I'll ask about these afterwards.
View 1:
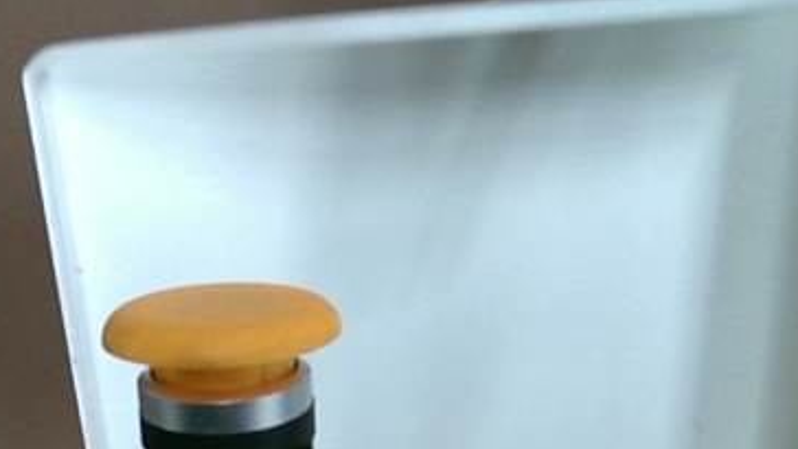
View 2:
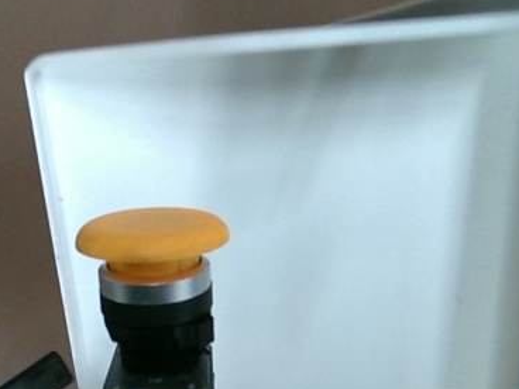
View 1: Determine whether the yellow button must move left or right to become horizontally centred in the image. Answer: right
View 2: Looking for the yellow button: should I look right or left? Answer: left
